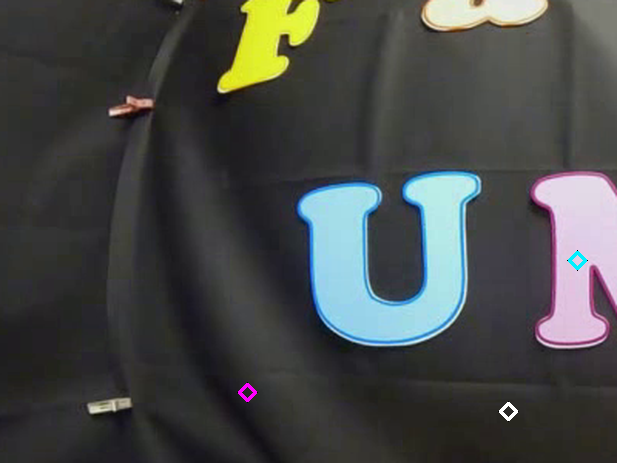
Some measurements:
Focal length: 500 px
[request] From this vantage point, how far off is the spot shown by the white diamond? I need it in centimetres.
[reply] 70.0cm, roughly.
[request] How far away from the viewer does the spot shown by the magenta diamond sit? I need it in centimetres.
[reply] It's 92.4cm away.
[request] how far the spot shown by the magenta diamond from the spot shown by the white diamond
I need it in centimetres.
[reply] About 49.0cm apart.
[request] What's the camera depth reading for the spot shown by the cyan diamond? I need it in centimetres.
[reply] 69.3cm.
